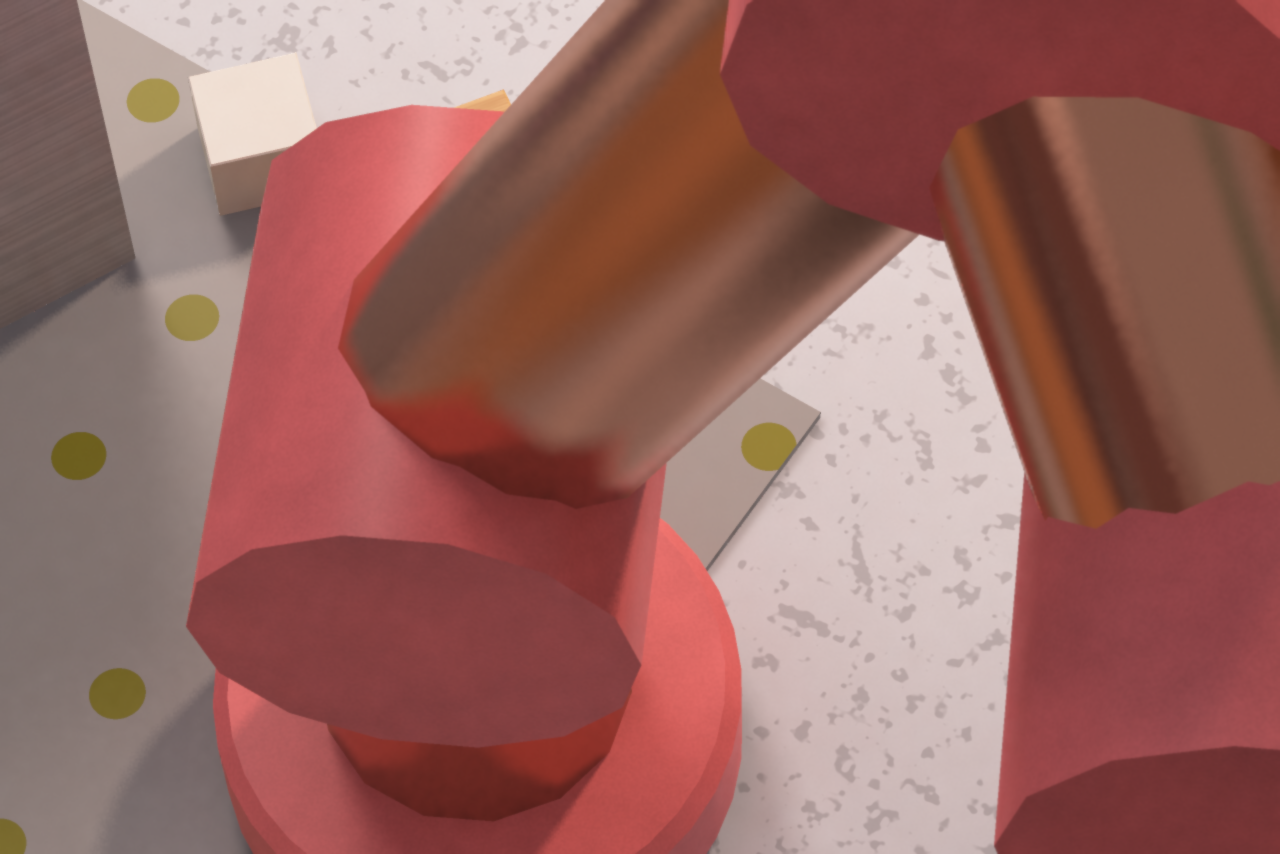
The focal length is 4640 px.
From where this photo was taken, how far away is the block at (249, 125)? Tell me briefly.
Answer: Close to 124 centimeters.
From where this photo was taken, how far away is the surface at (503, 104)? Tell me briefly.
Answer: Close to 123 centimeters.
From where this photo was taken, how far away is the surface at (751, 661)? Tell me briefly.
Answer: Close to 119 centimeters.
